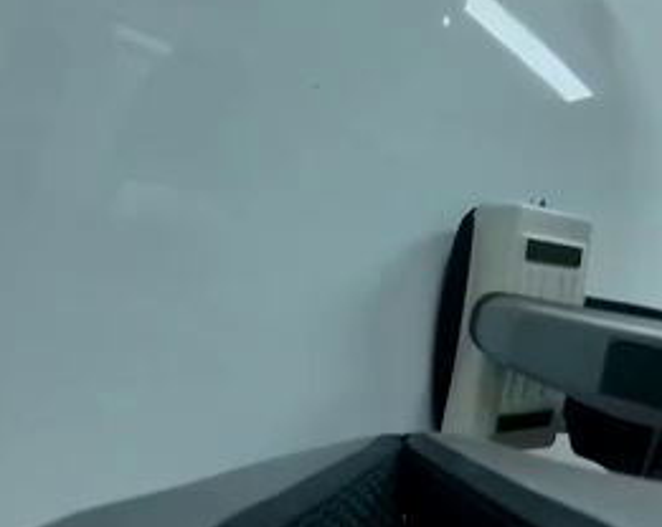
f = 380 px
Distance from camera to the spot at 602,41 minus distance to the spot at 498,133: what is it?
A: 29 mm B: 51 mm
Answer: B: 51 mm
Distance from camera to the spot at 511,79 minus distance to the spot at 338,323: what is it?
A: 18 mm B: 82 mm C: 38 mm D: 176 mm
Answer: C: 38 mm
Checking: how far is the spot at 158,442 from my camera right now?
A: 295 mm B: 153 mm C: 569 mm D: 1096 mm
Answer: B: 153 mm
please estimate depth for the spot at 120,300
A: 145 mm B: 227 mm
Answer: A: 145 mm
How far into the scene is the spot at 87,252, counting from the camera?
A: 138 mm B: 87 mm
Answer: A: 138 mm
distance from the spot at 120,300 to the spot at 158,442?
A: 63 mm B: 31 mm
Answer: A: 63 mm
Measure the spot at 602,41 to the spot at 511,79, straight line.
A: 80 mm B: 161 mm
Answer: B: 161 mm
